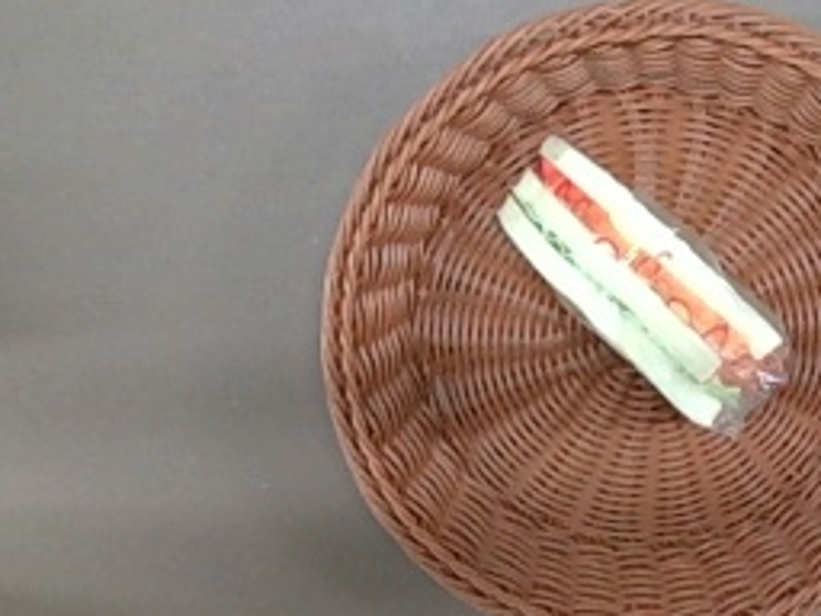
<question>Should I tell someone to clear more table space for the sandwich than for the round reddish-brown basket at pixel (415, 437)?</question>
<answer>no</answer>
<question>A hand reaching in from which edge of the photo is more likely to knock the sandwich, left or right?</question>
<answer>right</answer>
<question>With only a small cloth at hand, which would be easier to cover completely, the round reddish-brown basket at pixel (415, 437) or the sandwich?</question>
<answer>the sandwich</answer>
